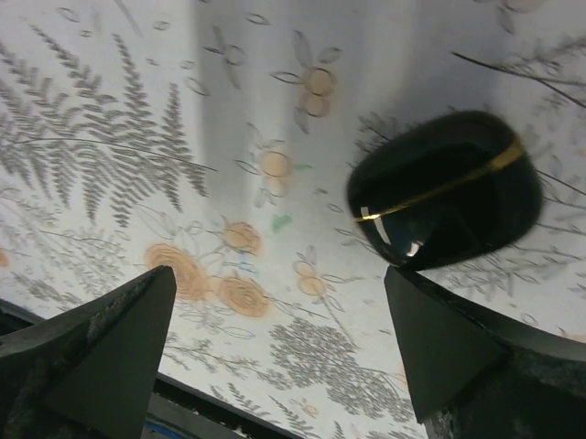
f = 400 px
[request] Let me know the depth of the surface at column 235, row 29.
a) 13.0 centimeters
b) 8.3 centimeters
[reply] a
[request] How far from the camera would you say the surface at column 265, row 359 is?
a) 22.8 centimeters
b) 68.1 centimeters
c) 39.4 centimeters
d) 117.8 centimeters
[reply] a
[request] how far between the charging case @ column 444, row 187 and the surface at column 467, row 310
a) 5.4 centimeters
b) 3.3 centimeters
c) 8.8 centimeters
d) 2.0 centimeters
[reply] b
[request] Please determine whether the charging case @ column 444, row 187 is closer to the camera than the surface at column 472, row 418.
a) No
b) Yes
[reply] a
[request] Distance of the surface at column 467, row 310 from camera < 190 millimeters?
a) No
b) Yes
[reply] b
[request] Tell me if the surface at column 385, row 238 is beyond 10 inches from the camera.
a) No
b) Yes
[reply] a
